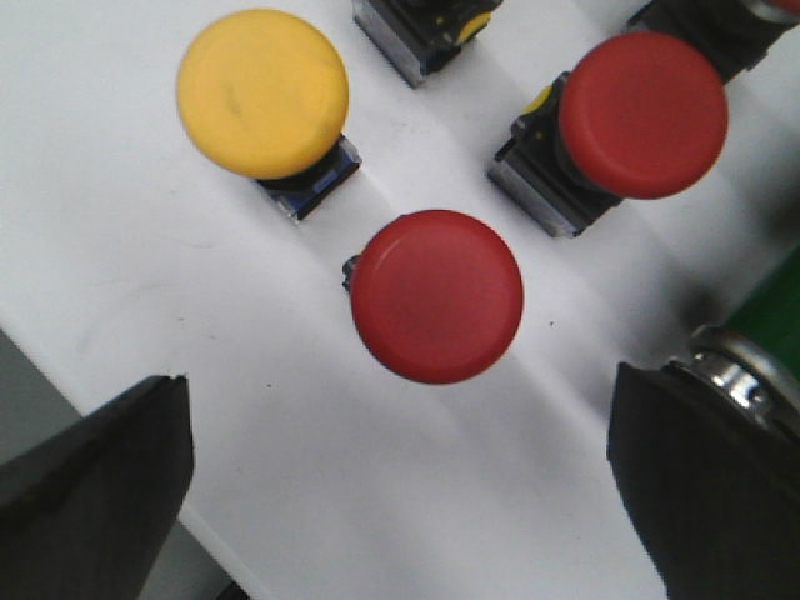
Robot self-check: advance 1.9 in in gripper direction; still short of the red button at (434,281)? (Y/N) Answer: N.
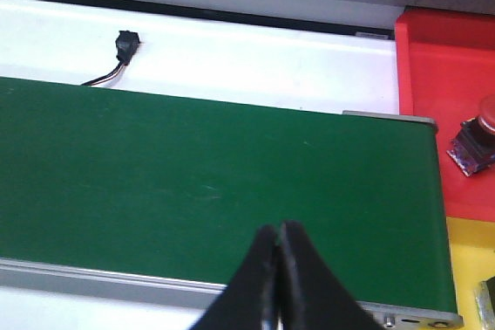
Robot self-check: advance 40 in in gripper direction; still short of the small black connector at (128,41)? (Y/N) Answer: N.
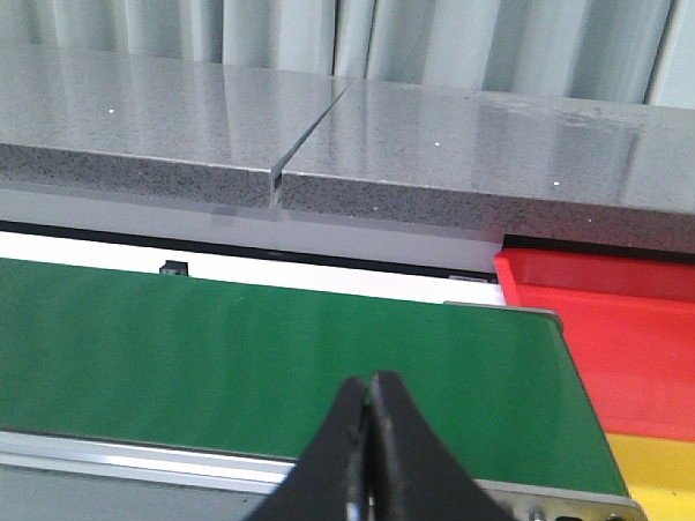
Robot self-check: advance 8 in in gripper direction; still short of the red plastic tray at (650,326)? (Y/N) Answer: Y.
